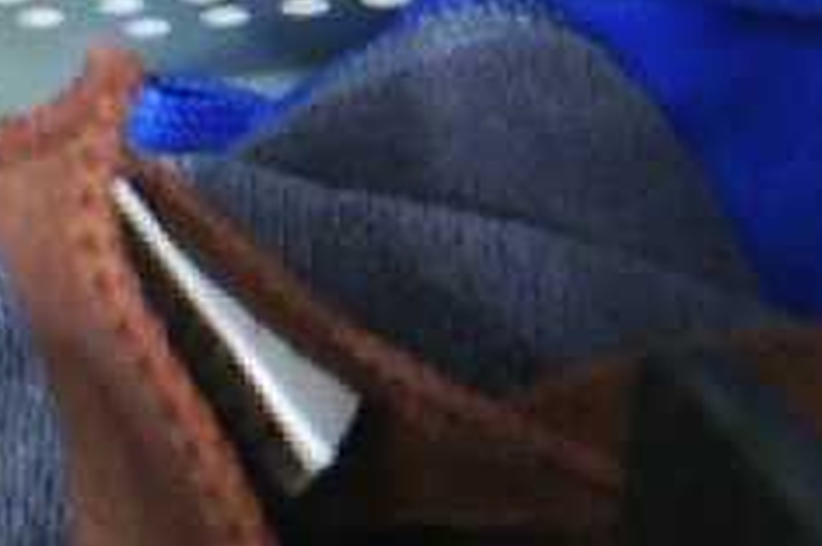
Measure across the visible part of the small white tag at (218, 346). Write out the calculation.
Physical size ≈ 2.3 cm
Endpoints: (137, 265), (335, 463)
Size in the image = √((335 - 137)² + (463 - 265)²) = 280 px
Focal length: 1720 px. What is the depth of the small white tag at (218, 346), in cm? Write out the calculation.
Depth = focal length × physical size / size in the image = 1720 × 2.3 / 280 = 14.1 cm
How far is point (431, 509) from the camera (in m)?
0.149
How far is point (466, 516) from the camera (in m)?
0.149
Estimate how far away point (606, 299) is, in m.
0.166
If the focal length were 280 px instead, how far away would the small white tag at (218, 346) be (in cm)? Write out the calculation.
Depth = focal length × physical size / size in the image = 280 × 2.3 / 280 = 2.3 cm
